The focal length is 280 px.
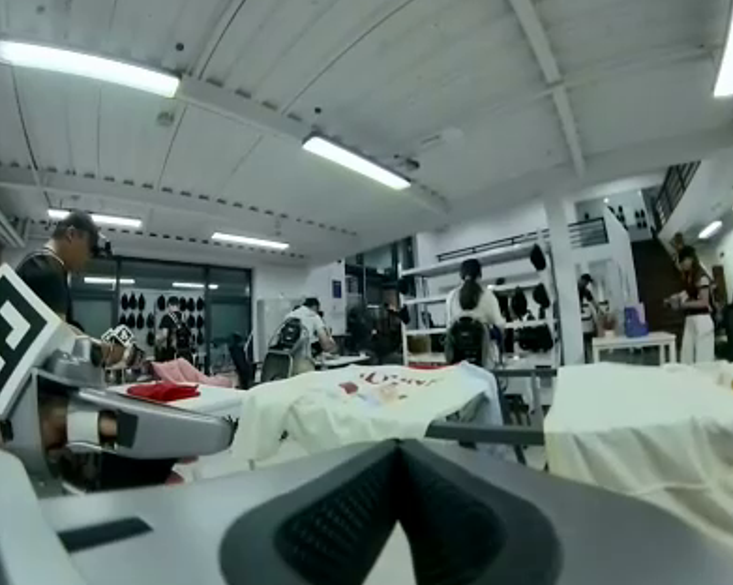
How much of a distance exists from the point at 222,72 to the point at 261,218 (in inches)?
104.42

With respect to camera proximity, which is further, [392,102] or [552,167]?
[552,167]

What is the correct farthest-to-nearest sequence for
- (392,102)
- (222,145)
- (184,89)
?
(222,145) → (392,102) → (184,89)

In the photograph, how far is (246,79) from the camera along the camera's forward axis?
180.3 centimetres

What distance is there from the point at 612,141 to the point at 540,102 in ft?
4.018

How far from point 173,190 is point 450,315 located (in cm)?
364.4

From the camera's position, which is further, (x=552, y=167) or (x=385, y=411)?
(x=552, y=167)

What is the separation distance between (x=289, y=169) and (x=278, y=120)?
0.946 meters

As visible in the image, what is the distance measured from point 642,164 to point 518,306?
2.274m

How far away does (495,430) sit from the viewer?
291 millimetres

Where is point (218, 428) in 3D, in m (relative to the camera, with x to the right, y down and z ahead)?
(-0.094, 0.083, 0.158)

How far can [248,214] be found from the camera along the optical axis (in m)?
4.084

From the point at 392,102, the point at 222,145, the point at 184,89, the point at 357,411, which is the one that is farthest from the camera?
the point at 222,145

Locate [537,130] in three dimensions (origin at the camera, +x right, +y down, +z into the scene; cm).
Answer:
(167.0, -167.2, 231.2)

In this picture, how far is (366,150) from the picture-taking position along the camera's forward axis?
2.830 m

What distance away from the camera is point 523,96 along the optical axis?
1848 mm

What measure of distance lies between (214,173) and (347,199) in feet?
5.771

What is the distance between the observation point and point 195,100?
66.83 inches

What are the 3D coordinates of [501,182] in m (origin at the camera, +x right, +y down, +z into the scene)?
(1.802, -1.520, 3.428)

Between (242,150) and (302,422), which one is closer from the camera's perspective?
(302,422)

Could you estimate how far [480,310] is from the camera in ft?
6.085

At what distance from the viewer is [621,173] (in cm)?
233.2

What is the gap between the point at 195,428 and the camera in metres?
0.148
